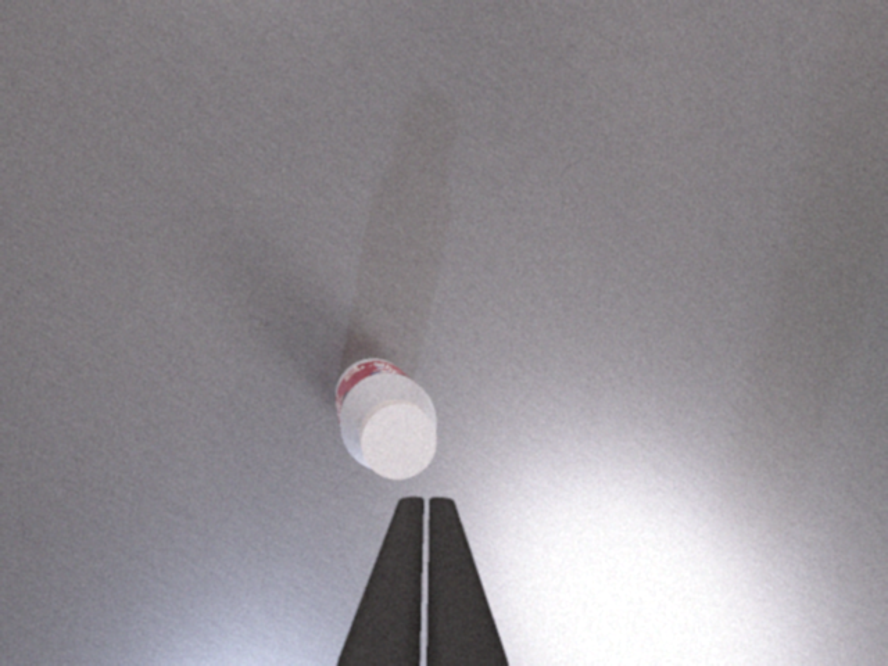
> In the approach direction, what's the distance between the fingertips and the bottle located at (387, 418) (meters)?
About 0.099 m, forward only.
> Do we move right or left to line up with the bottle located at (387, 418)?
Left for the bottle located at (387, 418).
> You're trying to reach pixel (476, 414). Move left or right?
It's right for pixel (476, 414).
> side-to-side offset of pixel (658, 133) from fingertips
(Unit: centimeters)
I'd say 14.0 cm to the right.
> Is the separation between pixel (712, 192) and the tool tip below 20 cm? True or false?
False.
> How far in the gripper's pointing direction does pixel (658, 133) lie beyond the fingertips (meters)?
Looks like 0.306 m.
